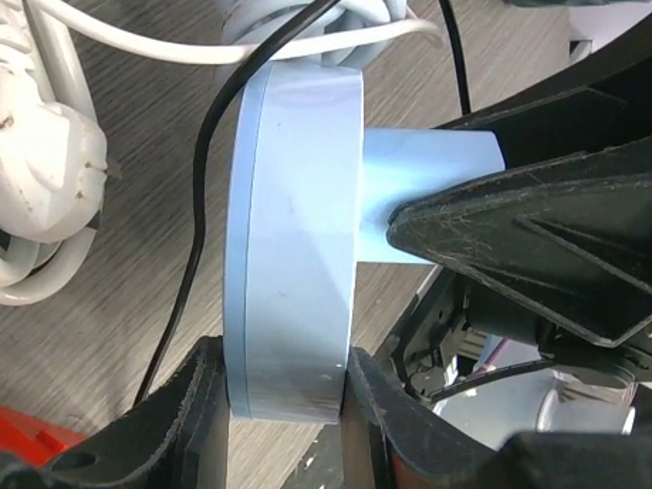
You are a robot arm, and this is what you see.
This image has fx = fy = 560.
What depth would a depth sensor at the camera report for pixel <635, 81>?
17 centimeters
So which is further, pixel <554, 148> or pixel <50, 12>?
pixel <554, 148>
Determine the distance from pixel <412, 78> to pixel <421, 314>.
15 centimeters
distance pixel <554, 148> and pixel <245, 101>
11 centimeters
Is it the case that pixel <421, 314> lies farther from the camera than pixel <412, 78>?
yes
From where this photo was taken, how far away is pixel <245, 101>?
12 centimeters
Estimate how far pixel <50, 12> lies from pixel <226, 260> in the physical scene.
7 centimeters
Distance of pixel <226, 260> from camera < 28 centimeters?
yes
